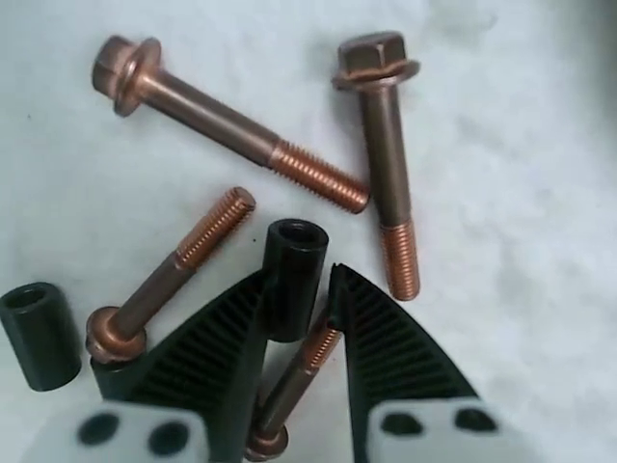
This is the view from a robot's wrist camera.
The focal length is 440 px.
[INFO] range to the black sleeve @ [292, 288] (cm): 12
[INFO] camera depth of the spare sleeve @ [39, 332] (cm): 15
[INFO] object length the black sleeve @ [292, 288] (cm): 4
